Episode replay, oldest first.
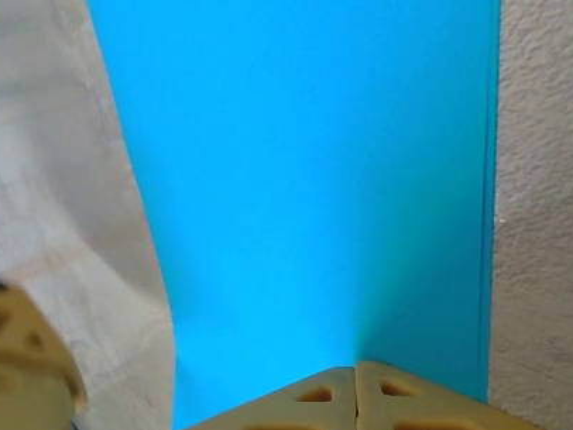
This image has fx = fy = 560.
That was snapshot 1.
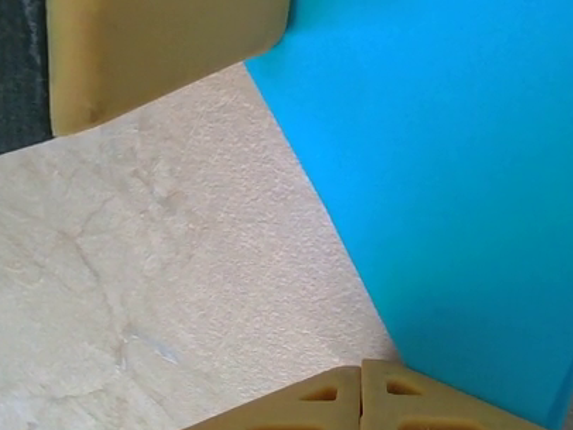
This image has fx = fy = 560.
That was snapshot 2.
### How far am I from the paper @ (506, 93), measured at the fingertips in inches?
2 inches

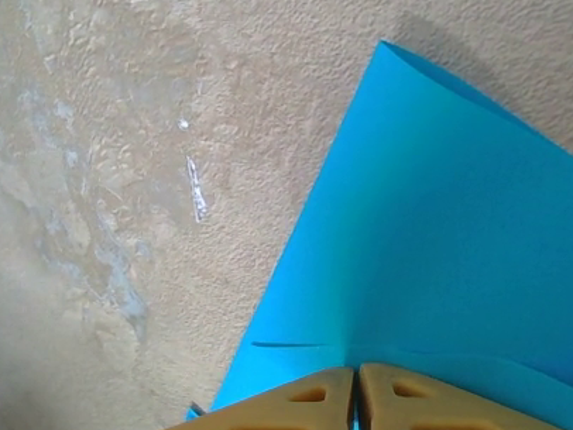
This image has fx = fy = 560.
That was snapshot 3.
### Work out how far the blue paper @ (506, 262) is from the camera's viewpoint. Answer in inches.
3 inches

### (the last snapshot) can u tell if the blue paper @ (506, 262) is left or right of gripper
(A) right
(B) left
(A)

